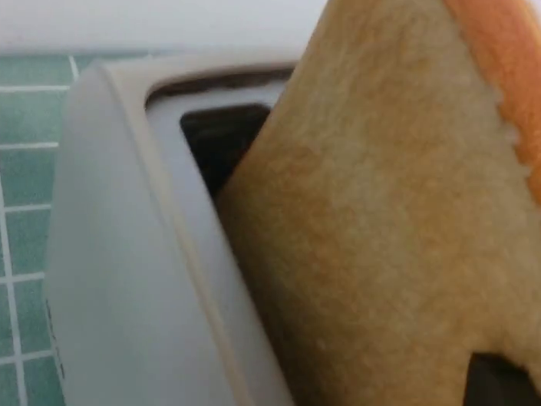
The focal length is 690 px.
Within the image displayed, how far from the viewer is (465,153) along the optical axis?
114 millimetres

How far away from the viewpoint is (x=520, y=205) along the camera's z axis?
0.10 m

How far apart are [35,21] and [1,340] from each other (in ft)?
0.62

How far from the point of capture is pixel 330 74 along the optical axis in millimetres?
145

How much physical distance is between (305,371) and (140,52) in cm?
32.8

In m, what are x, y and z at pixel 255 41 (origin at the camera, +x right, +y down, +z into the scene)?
(-0.010, -0.110, 0.477)

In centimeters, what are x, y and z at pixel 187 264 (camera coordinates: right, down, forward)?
(-1.9, 1.4, 16.1)

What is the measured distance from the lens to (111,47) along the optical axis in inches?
17.30

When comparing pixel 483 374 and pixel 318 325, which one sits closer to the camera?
pixel 483 374

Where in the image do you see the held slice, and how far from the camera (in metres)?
(393,236), 0.137 metres

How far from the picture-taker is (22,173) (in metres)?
0.37

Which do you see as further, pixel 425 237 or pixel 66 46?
pixel 66 46

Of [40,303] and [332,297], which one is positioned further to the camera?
[40,303]

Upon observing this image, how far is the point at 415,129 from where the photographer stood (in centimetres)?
12.7

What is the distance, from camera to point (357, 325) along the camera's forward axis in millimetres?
151

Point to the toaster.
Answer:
[125,290]

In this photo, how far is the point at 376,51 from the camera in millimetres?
133
